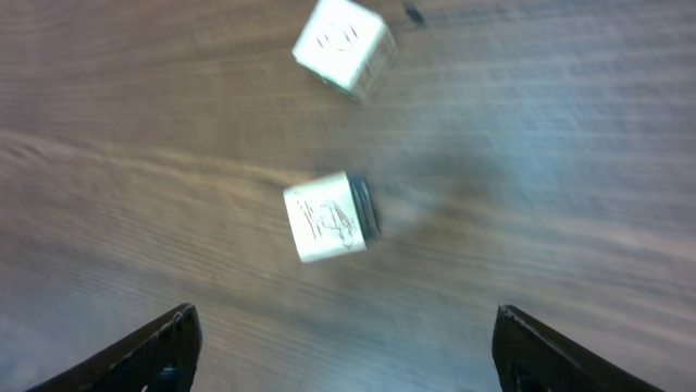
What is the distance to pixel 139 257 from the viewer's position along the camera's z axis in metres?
0.218

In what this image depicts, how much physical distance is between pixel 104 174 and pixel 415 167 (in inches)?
7.80

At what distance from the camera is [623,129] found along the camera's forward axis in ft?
0.462

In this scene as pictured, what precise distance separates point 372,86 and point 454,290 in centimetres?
10.3

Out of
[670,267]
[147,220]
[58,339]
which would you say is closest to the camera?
[670,267]

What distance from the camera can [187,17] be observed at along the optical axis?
8.11 inches

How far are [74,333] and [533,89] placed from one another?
1.020 ft

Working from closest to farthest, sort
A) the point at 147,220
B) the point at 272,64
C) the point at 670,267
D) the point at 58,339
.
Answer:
the point at 670,267
the point at 272,64
the point at 147,220
the point at 58,339

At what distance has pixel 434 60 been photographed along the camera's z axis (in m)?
0.163

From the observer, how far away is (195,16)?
0.670ft

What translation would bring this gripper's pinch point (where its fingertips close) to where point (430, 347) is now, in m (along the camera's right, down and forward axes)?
(0.040, 0.037, 0.070)

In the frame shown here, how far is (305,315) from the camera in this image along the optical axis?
18.4 cm

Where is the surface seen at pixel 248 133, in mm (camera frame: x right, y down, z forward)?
(-53, -33, 194)

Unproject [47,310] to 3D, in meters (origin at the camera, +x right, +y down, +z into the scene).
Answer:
(-0.208, 0.082, 0.245)

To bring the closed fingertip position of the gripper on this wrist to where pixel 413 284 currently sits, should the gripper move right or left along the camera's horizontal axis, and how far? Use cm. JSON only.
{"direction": "right", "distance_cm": 3.3}

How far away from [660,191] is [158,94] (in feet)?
0.841

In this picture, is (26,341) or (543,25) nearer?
(543,25)

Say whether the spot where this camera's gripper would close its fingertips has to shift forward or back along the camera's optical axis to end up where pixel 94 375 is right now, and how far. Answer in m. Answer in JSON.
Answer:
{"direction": "back", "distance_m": 0.036}

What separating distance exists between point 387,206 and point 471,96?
2.48 inches

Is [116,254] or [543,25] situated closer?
[543,25]

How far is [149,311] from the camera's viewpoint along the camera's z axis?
0.216 meters

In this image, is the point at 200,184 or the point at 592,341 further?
the point at 200,184

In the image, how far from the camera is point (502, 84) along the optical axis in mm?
155

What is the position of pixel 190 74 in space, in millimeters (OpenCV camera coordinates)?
(-90, -70, 205)

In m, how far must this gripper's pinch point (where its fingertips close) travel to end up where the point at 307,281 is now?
0.092

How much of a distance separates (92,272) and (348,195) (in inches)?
7.66

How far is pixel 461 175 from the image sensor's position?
0.526ft
